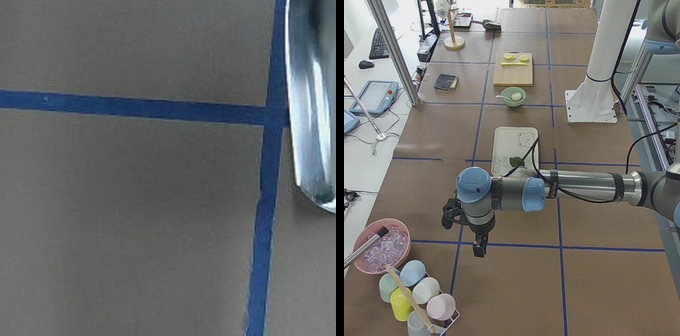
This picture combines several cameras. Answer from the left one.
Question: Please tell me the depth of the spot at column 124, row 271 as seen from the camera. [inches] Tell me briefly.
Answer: Estimated at 14 inches.

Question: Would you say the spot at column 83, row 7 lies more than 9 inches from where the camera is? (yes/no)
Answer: Yes.

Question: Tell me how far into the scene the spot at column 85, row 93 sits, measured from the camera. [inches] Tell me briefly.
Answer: Around 14 inches.

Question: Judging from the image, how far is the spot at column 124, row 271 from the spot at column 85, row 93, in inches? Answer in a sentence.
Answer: The distance is about 4 inches.

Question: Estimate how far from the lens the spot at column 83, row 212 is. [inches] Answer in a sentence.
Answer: The spot at column 83, row 212 sits about 14 inches away.

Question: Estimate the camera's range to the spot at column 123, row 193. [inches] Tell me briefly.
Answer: About 14 inches from the camera.

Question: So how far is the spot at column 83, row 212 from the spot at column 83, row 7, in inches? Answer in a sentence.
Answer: I'd say 4 inches.

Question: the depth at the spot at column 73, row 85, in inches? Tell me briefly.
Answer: Approximately 15 inches.

